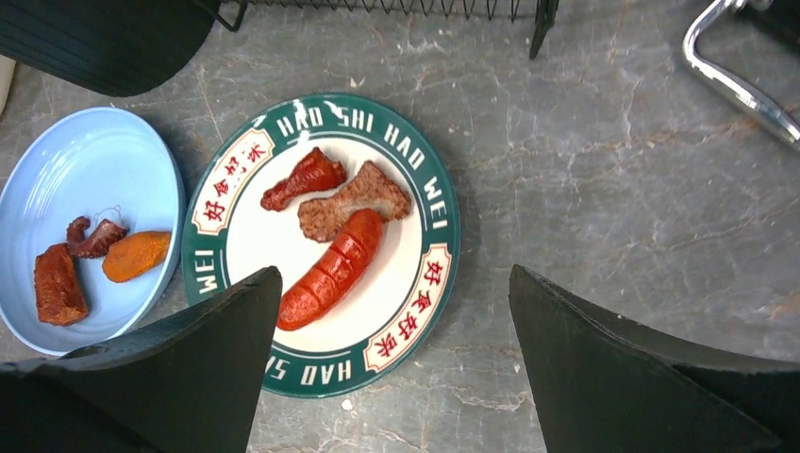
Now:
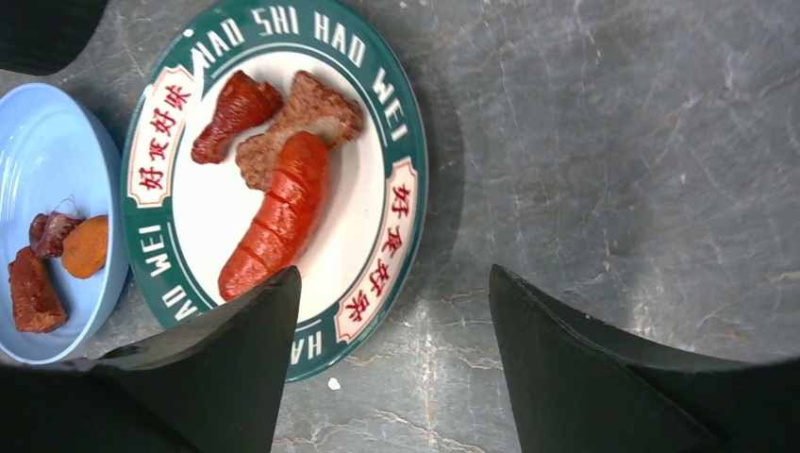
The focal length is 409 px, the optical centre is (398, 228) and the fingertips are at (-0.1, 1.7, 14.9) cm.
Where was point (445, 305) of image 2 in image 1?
[450, 353]
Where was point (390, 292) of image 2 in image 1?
[417, 338]
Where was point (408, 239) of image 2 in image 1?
[436, 301]
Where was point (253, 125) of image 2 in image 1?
[318, 190]
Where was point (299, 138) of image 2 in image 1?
[366, 212]
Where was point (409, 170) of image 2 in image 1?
[444, 252]
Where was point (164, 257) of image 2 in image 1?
[212, 278]
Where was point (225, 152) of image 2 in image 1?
[288, 204]
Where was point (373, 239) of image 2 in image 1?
[405, 296]
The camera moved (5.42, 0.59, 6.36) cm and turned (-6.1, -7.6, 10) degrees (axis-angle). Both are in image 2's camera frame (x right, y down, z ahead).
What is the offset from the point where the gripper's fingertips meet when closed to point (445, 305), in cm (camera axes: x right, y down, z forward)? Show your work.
In image 1: (450, 353)
Lens distortion: small
Without the rotation = (450, 353) rotated by (6.1, 7.6, -10) degrees = (522, 294)
Shift in x = 522 − 445 = 77 px
Pixels from centre = 522 − 398 = 124 px
Depth = (focal length × move right − pixels from centre × move ahead) ÷ shift = (409 × 5.42 − 124 × 6.36) ÷ 77 = (2216.78 − 788.64) ÷ 77 = 1428.14 ÷ 77 = 18.5 cm
Right of the camera = (x − centre x) × depth ÷ focal length = (445 − 398) × 18.5 ÷ 409 = 2.1 cm
Down from the camera = (y − centre y) × depth ÷ focal length = (305 − 228) × 18.5 ÷ 409 = 3.5 cm
From the fingertips = (right, down, depth) − fingertips = (2.1, 3.5, 18.5) − (-0.1, 1.7, 14.9) = (2.2, 1.8, 3.6) cm
Between the fingers? no
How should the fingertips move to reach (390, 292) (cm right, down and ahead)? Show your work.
In image 1: (417, 338)
Lens distortion: small
Without the rotation = (417, 338) rotated by (6.1, 7.6, -10) degrees = (486, 284)
Shift in x = 486 − 390 = 96 px
Pixels from centre = 486 − 398 = 88 px
Depth = (focal length × move right − pixels from centre × move ahead) ÷ shift = (409 × 5.42 − 88 × 6.36) ÷ 96 = (2216.78 − 559.68) ÷ 96 = 1657.1 ÷ 96 = 17.3 cm
Right of the camera = (x − centre x) × depth ÷ focal length = (390 − 398) × 17.3 ÷ 409 = -0.3 cm
Down from the camera = (y − centre y) × depth ÷ focal length = (292 − 228) × 17.3 ÷ 409 = 2.7 cm
From the fingertips = (right, down, depth) − fingertips = (-0.3, 2.7, 17.3) − (-0.1, 1.7, 14.9) = (-0.2, 1.0, 2.4) cm
Between the fingers? no
